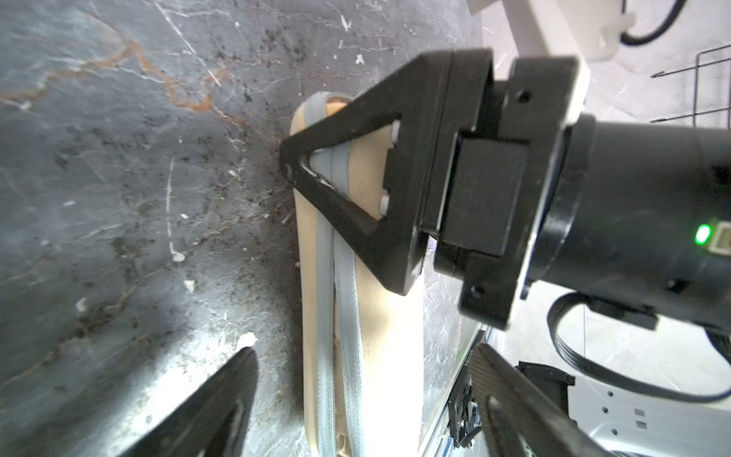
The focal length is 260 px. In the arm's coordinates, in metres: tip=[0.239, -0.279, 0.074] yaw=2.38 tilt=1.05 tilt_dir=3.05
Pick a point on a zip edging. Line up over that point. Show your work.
Zip edging: pixel (343, 276)
Where the gripper would land: (265, 330)
Gap right in the picture ≈ 0.008 m
Gap up in the picture ≈ 0.027 m
Picture right, in the arm's axes = (cos(yaw), sin(yaw)) = (cos(2.38), sin(2.38)) = (-0.724, 0.690)
Picture up, in the arm's axes = (-sin(yaw), cos(yaw)) = (-0.690, -0.724)
Move = gap right * picture right + gap up * picture up = 0.008 * (-0.724, 0.690) + 0.027 * (-0.690, -0.724) = (-0.024, -0.014) m
Goal = tip + move = (0.239, -0.279) + (-0.024, -0.014) = (0.215, -0.293) m
Distance to move = sqrt((-0.024)^2 + (-0.014)^2) = 0.028 m
Lined up to begin with (within 0.02 m)? 0.028 >= 0.02, so no
